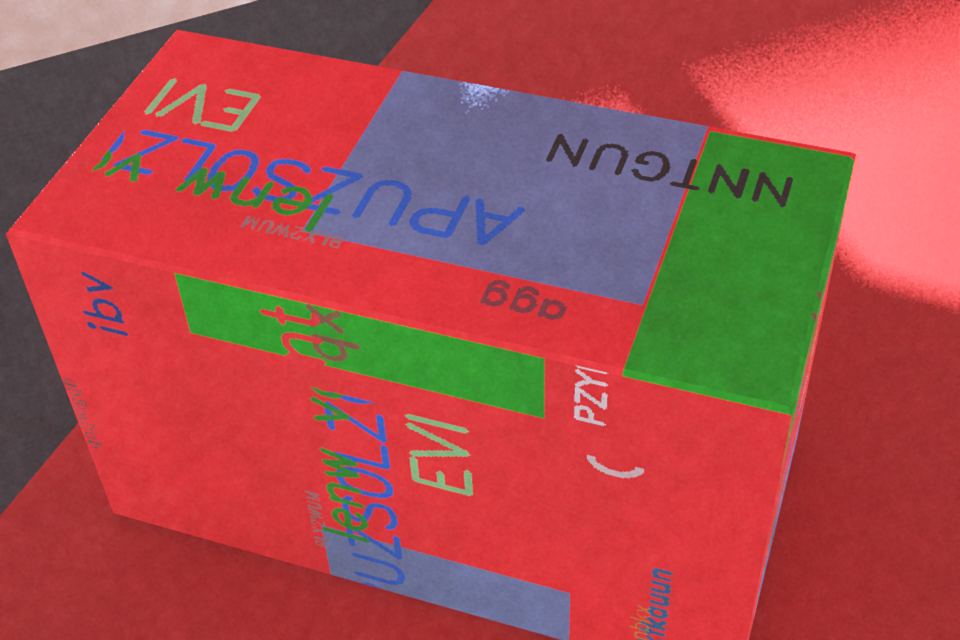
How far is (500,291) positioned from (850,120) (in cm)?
18.3

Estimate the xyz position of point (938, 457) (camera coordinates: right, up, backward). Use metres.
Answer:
(0.094, -0.028, -0.284)

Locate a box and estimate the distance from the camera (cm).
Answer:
(441,333), 20.6 cm

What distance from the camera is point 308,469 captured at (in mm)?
244

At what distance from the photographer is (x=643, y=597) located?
9.35 inches

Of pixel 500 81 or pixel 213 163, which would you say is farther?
pixel 500 81

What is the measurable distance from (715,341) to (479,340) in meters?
0.035

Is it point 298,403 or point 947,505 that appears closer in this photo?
point 298,403

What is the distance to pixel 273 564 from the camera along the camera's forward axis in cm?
27.1

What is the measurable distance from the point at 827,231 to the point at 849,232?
0.390ft

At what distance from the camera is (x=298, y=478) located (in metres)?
0.248

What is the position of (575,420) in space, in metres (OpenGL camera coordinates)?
(0.014, -0.015, -0.210)

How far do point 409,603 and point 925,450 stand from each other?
4.36 inches

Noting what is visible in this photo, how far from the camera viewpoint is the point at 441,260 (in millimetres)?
216

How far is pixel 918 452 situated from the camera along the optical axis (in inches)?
11.21

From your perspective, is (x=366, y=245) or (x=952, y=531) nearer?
(x=366, y=245)

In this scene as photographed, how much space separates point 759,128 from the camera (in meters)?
0.359

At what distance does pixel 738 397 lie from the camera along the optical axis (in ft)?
0.639
